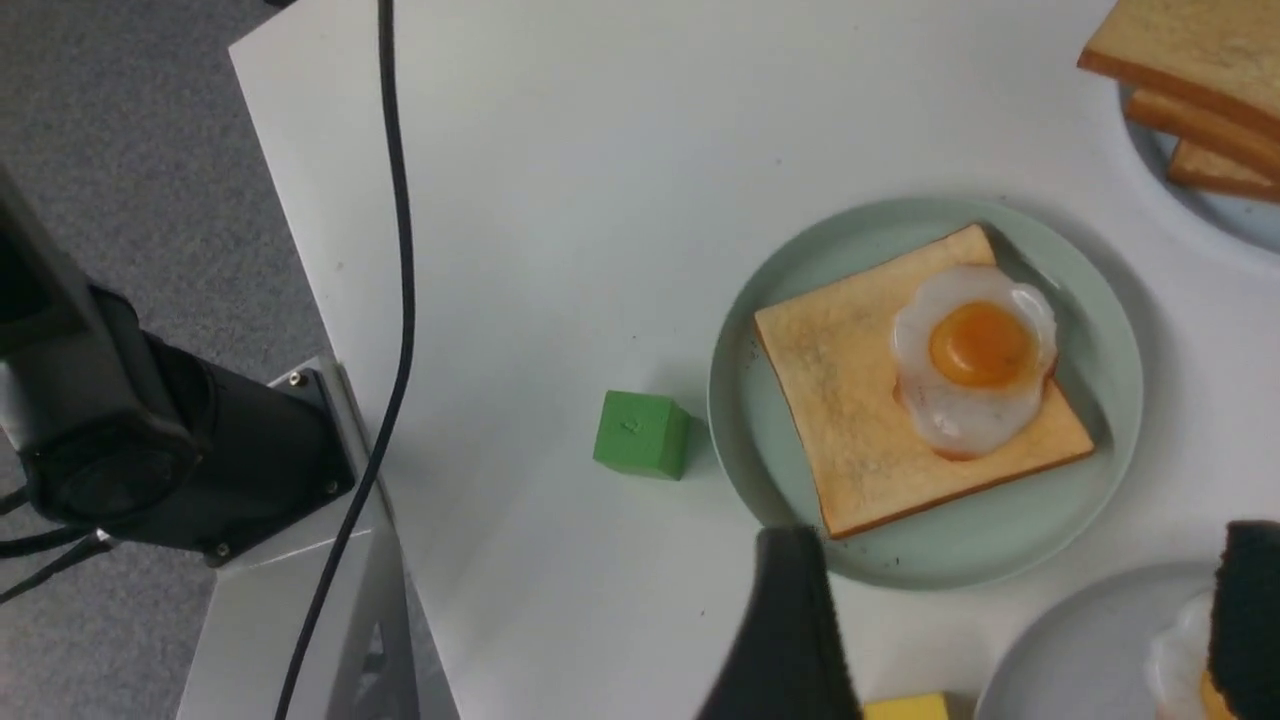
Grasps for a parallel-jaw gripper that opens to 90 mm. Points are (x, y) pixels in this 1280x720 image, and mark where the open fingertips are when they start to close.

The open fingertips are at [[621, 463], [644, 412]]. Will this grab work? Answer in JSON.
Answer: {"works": false, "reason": "too_narrow"}

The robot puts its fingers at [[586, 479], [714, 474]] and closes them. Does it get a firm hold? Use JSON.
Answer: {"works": true}

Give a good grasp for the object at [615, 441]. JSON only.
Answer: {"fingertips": [[580, 440], [720, 479]]}

